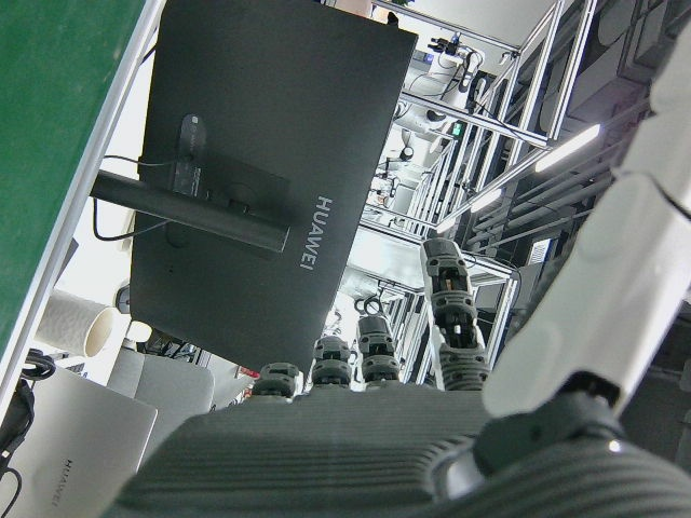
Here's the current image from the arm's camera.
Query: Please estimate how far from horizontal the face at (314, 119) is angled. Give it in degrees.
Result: Around 82 deg
